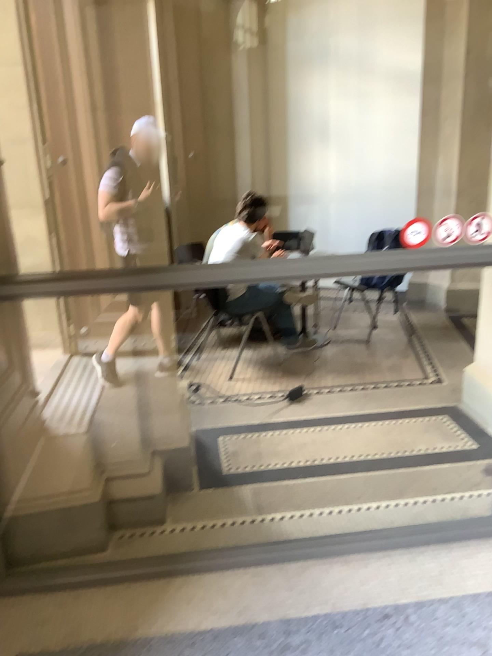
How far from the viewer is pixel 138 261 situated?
7.32 feet

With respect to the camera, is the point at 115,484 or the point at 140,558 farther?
the point at 115,484

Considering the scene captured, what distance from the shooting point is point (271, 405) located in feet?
11.5

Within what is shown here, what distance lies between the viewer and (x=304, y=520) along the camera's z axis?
2.36 m

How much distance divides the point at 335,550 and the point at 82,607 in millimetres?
966

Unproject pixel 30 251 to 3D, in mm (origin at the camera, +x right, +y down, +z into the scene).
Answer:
(-755, -261, 1907)

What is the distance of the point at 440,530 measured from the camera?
2.23m

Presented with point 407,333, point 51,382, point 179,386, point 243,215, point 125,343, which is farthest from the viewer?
point 407,333

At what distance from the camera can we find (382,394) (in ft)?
11.8

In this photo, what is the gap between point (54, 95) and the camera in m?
1.95

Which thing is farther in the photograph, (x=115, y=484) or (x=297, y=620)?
(x=115, y=484)

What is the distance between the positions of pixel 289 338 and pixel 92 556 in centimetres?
246

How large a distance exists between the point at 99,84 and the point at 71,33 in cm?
18

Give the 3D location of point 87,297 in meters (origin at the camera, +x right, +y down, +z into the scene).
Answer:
(-0.62, -0.11, 2.13)

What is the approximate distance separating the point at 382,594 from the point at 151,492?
1.02 metres

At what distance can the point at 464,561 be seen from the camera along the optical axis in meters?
2.08

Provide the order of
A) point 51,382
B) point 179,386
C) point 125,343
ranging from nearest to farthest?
1. point 51,382
2. point 125,343
3. point 179,386

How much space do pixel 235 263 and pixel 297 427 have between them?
167 centimetres

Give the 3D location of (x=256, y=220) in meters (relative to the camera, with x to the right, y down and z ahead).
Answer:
(0.07, -0.76, 3.93)

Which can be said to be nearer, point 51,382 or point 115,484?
point 51,382

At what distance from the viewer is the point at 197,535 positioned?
7.50 feet

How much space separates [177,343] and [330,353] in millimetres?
1250

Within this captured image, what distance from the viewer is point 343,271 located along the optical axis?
5.89 ft
